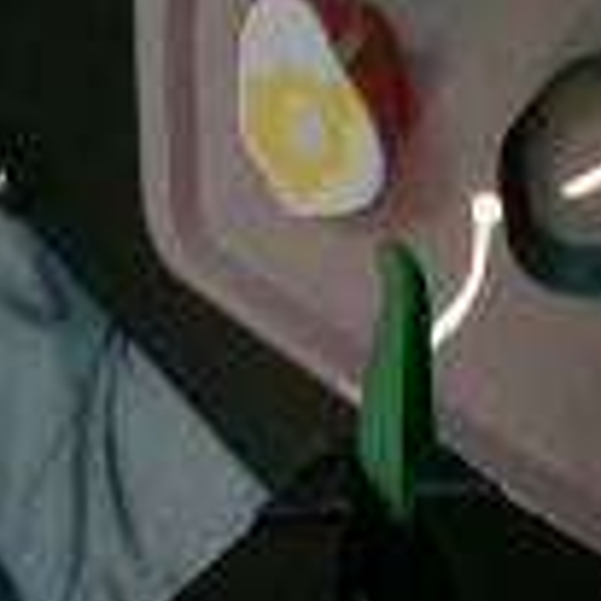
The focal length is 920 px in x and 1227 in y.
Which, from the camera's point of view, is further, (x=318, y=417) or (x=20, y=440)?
(x=20, y=440)

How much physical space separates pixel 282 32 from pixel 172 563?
41.0 cm

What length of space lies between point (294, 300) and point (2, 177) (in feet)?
0.503

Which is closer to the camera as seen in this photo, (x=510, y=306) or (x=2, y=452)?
(x=510, y=306)

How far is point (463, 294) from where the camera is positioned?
291 mm

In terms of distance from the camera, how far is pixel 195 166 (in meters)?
0.341

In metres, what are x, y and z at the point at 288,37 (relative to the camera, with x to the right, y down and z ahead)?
(-0.003, -0.052, 0.247)

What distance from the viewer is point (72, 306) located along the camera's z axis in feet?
2.074

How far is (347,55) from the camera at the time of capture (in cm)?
24.3

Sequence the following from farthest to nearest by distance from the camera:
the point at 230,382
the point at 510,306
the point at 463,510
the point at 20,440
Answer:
the point at 20,440 → the point at 230,382 → the point at 510,306 → the point at 463,510

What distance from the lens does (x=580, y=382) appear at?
27.6 cm

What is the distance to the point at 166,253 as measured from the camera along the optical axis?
0.353 meters

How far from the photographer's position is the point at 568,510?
290 mm

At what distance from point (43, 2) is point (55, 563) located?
1.207 feet

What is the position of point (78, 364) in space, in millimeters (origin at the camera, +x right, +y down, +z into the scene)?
(-149, 33, 622)

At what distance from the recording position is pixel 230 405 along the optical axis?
1.238ft

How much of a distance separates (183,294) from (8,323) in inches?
11.96

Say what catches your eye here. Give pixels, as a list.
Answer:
- corn husk [388, 335]
- dark green ring [586, 166]
